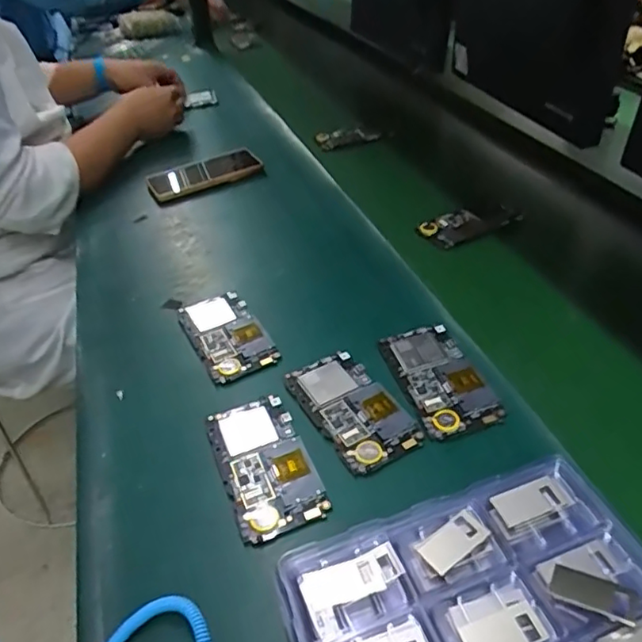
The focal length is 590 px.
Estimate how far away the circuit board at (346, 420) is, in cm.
48.9
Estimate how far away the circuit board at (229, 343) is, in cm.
58.3
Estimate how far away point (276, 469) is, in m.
0.45
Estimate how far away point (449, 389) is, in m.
0.50
